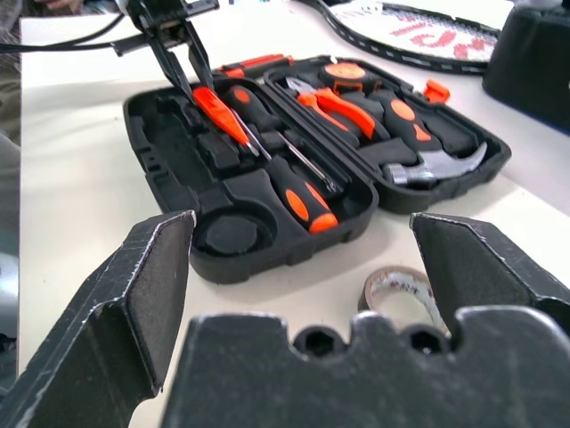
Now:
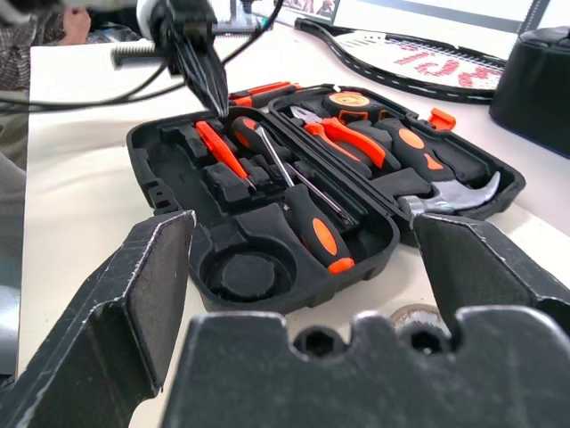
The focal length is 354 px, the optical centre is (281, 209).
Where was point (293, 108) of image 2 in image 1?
[288, 79]
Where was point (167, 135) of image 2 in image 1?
[163, 104]
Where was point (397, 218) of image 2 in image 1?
[379, 186]
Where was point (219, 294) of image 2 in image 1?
[204, 251]
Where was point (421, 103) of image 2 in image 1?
[416, 75]
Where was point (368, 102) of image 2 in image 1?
[364, 73]
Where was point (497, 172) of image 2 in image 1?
[484, 143]
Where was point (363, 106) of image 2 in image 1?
[358, 78]
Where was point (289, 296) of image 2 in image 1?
[269, 254]
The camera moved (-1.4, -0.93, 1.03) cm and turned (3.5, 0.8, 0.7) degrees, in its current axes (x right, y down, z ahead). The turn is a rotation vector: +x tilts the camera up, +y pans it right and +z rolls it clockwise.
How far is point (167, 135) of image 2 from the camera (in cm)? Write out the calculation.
Same point in image 1: (163, 104)
Lens distortion: small
Corrected for the turn = (163, 104) rotated by (-3.5, -0.8, -0.7) degrees = (158, 128)
Shift in x = 158 - 167 = -9 px, too small to triangulate
Depth by eye ≈ 34.6 cm
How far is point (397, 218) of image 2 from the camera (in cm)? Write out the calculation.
Same point in image 1: (379, 186)
Lens distortion: small
Corrected for the turn = (379, 186) rotated by (-3.5, -0.8, -0.7) degrees = (373, 207)
Shift in x = 373 - 397 = -24 px
Pixels from centre = 373 - 281 = 92 px
Depth = (focal length * move right - pixels from centre * move ahead) / shift = (354 * (-1.4) - 92 * 1.03) / (-24) = (-495.6 - 94.76) / (-24) = -590.36 / (-24) = 24.6 cm
